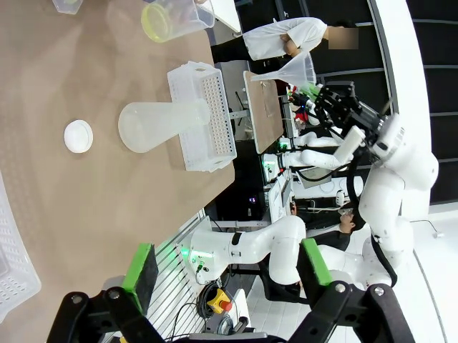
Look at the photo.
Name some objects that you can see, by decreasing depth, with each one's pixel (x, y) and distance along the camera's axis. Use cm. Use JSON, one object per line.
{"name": "brown table", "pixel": [265, 108], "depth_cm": 207.8}
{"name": "red emergency stop button", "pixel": [226, 306], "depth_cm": 92.7}
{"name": "white plastic basket", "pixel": [210, 147], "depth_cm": 82.8}
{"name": "brown table", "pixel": [82, 203], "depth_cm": 37.1}
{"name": "white round lid", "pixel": [78, 135], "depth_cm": 36.5}

